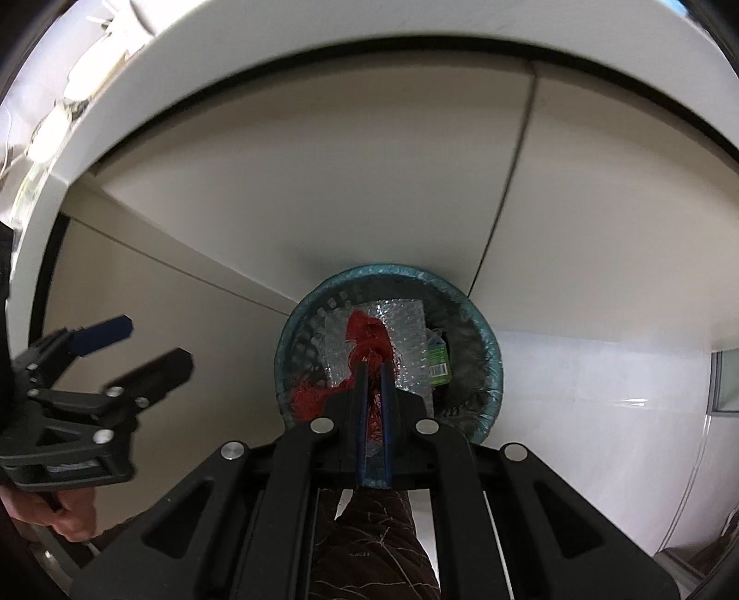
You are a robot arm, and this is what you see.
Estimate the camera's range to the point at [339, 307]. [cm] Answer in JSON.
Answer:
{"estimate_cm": 39.1}
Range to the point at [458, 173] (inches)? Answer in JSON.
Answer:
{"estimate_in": 6.1}
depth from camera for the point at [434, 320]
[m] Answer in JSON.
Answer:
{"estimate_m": 0.435}
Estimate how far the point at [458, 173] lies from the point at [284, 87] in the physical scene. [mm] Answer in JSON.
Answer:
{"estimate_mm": 110}
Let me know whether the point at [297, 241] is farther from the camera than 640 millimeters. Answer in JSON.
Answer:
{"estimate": false}
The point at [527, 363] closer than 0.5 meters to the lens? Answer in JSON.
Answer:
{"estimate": false}
